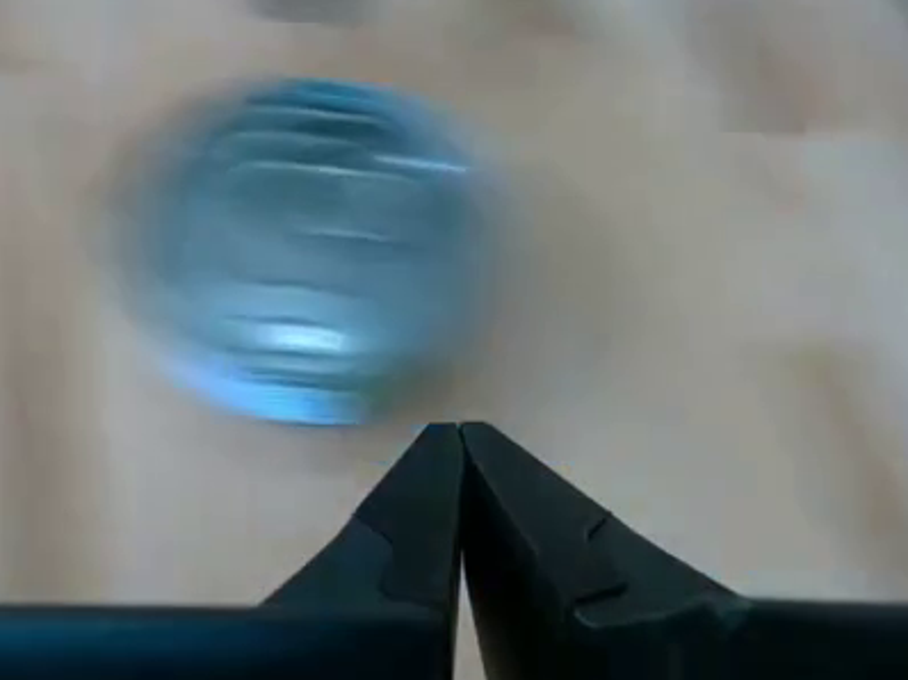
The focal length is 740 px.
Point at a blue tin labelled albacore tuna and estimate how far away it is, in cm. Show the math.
Position in the image: (304, 231)
Edges: (119, 252), (482, 252)
Size in pixels = 482 - 119 = 363 px
Real size ≈ 10.1 cm
Distance = focal length * real size / size in pixels = 740 * 10.1 / 363 = 20.6 cm
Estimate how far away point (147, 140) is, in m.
0.222
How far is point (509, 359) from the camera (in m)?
0.196
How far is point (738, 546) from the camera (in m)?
0.177
